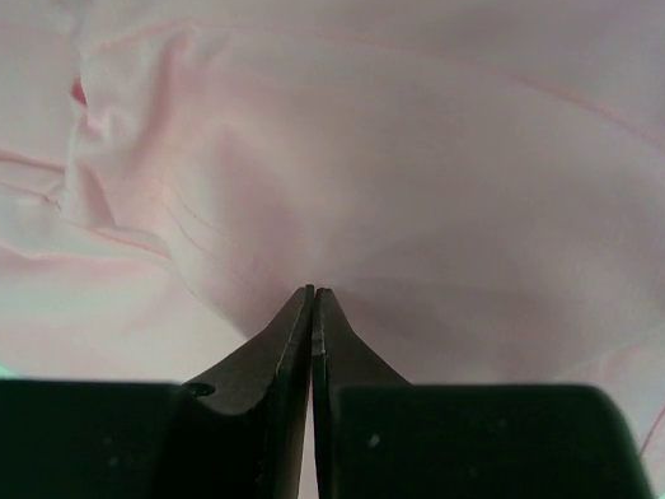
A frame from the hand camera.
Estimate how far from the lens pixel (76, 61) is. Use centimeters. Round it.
Roughly 16 cm.
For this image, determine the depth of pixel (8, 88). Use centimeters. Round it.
Somewhere near 18 cm.
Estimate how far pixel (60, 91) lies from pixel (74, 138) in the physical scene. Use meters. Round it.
Roughly 0.03 m in a straight line.
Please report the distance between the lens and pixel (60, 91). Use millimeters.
170 mm or so.
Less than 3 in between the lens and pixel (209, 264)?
no
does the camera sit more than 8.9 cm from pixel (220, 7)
yes
